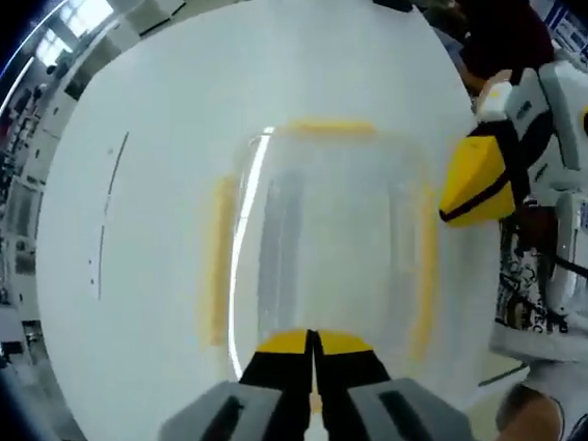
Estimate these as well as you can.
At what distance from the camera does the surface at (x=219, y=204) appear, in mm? 230
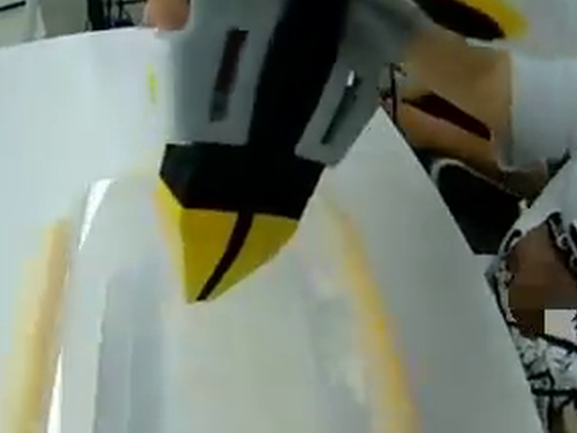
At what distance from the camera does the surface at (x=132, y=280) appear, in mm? 263
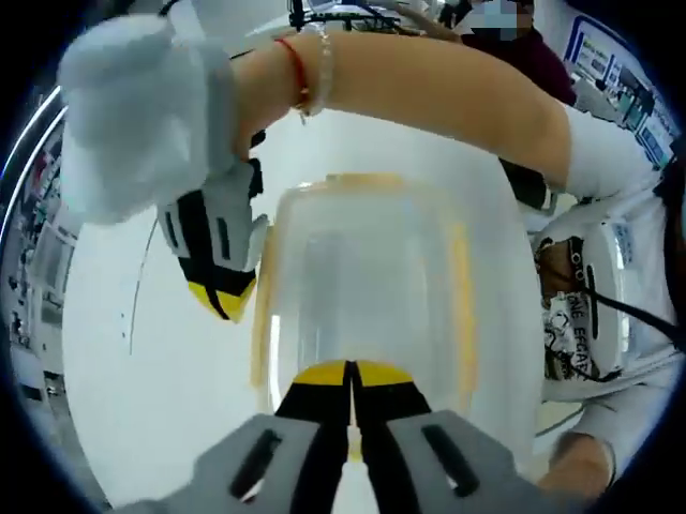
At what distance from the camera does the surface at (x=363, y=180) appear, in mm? 267
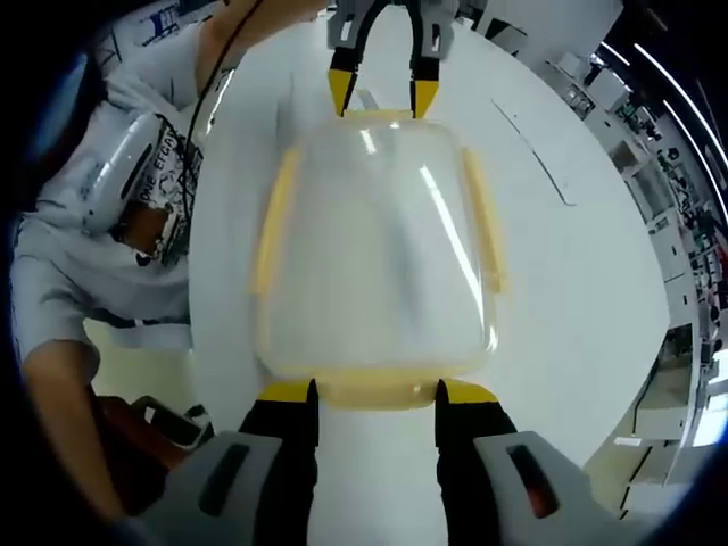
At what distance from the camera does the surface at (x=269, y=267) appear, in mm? 219
